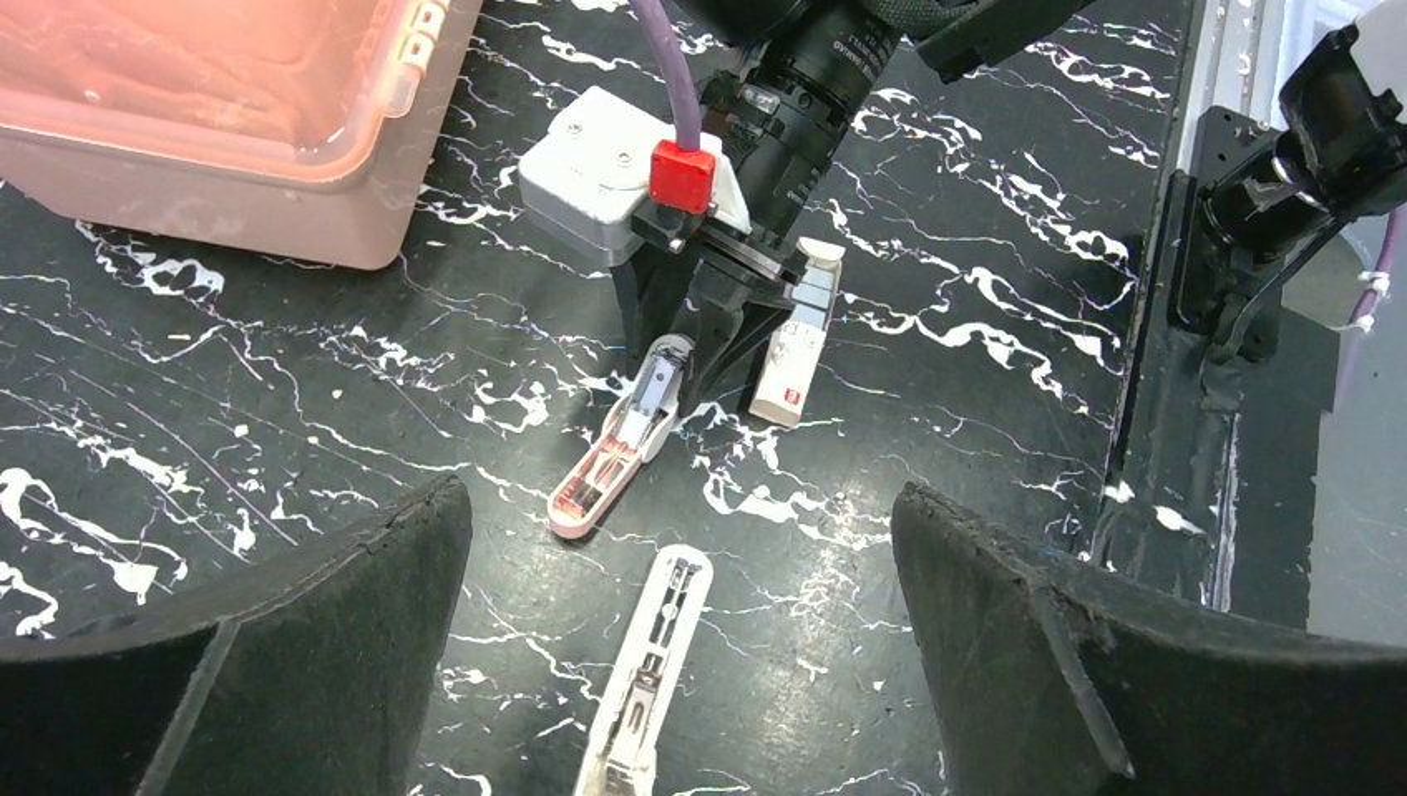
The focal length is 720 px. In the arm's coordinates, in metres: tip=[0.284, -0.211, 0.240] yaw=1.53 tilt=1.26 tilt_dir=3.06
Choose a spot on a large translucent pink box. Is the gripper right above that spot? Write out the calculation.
Large translucent pink box: pixel (226, 123)
Going straight down, the gripper lands at: (621, 605)
Gap right in the picture ≈ -0.169 m
Gap up in the picture ≈ 0.169 m
Picture right, in the arm's axes = (cos(yaw), sin(yaw)) = (cos(1.53), sin(1.53)) = (0.041, 0.999)
Picture up, in the arm's axes = (-sin(yaw), cos(yaw)) = (-0.999, 0.041)
Move = gap right × picture right + gap up × picture up = -0.169 × (0.041, 0.999) + 0.169 × (-0.999, 0.041) = (-0.176, -0.162) m
Goal = tip + move = (0.284, -0.211) + (-0.176, -0.162) = (0.108, -0.373) m
Length of the move = √((-0.176)² + (-0.162)²) = 0.239 m
Lined up (within 0.02 m)? 0.239 ≥ 0.02, so no
